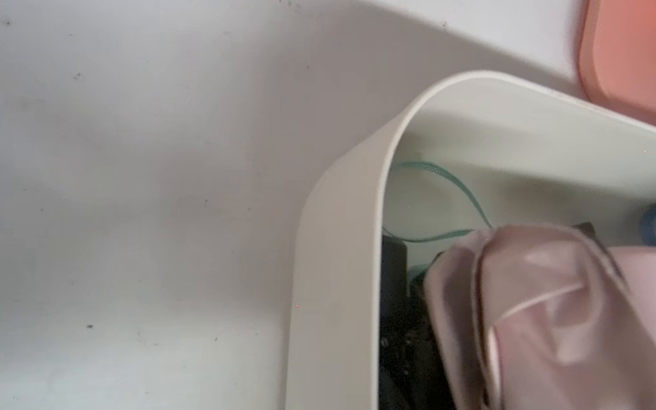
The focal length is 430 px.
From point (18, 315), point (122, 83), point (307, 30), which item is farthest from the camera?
point (307, 30)

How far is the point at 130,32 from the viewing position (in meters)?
0.167

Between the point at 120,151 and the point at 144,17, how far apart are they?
0.174 ft

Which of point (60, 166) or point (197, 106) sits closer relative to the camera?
point (60, 166)

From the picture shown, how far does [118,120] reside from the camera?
0.160 metres

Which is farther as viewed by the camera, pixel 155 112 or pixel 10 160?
pixel 155 112

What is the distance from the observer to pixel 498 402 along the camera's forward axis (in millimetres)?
103

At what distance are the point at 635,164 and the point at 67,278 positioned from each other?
0.232 m

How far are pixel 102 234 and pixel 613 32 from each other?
0.342 metres

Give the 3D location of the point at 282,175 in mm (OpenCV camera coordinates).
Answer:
(-21, -12, 188)

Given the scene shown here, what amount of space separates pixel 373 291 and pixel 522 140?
0.354 feet

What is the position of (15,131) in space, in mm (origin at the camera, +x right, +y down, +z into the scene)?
(-109, -24, 144)

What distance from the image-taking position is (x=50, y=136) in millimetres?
148

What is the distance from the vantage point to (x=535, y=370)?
10.2 centimetres

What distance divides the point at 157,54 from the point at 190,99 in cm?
2.1

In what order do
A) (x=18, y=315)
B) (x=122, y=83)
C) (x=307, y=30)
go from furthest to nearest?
(x=307, y=30) > (x=122, y=83) > (x=18, y=315)

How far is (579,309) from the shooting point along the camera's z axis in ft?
0.337

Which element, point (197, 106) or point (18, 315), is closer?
point (18, 315)

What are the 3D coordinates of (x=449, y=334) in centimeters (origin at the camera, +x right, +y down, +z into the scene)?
(3.1, 3.2, 11.6)

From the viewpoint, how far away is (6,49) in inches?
5.74

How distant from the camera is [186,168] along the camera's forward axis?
0.555 feet

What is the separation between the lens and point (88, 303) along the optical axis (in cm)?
14.7
